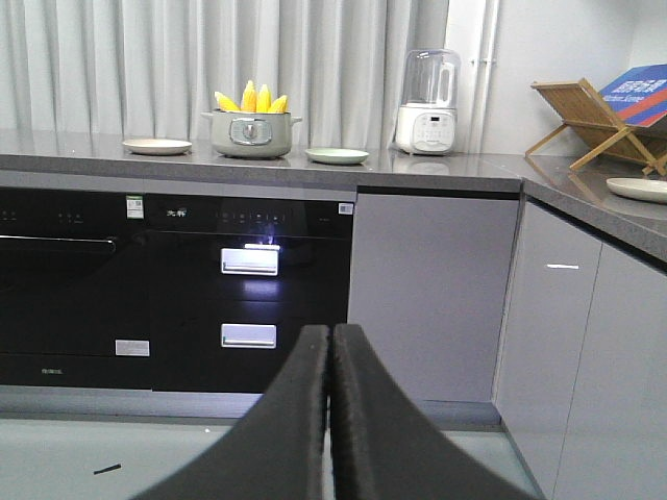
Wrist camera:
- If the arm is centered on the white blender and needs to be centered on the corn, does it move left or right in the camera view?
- left
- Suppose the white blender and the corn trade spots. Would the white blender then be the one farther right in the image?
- no
